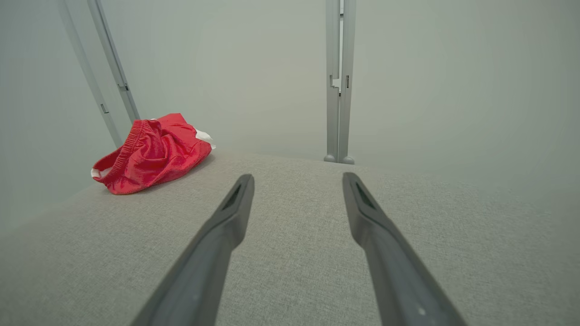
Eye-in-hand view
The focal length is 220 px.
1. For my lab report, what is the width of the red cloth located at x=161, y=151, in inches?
4.2 inches.
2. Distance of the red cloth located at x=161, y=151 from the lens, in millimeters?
432 millimeters.
